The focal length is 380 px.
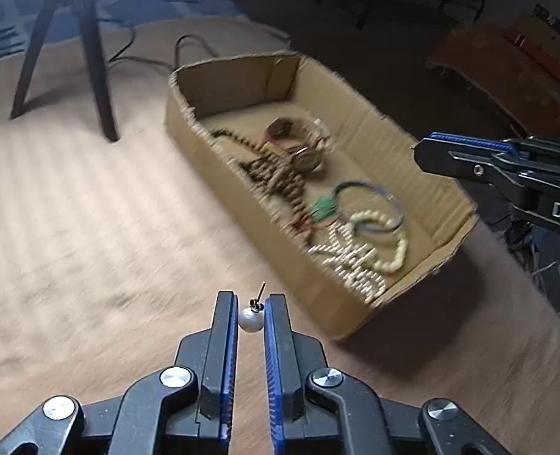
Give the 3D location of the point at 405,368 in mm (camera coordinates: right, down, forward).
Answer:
(98, 108, 264)

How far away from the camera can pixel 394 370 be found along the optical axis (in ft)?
0.855

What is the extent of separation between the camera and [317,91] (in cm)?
39.6

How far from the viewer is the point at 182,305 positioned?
247mm

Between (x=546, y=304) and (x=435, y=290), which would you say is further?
(x=546, y=304)

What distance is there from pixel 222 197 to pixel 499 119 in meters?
1.615

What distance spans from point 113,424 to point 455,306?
31.8 centimetres

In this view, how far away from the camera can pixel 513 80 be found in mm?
1263

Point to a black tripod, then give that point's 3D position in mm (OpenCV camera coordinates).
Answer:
[94, 64], at (-165, -147, 286)

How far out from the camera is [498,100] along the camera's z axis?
1.346 metres

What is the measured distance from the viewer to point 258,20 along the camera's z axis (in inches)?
54.00

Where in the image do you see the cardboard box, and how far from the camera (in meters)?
(428, 184), 0.336 meters

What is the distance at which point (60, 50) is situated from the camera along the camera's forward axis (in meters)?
0.389

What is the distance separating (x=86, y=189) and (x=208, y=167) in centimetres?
10.5

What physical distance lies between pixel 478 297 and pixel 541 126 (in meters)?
1.357

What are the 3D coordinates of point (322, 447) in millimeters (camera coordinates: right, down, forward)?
(10, 46, 68)

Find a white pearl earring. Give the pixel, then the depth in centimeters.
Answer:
(250, 318), 11.9 centimeters

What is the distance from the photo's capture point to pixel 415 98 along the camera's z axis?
130.8 cm

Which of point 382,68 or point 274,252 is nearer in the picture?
point 274,252

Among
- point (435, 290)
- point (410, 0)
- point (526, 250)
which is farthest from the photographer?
point (410, 0)
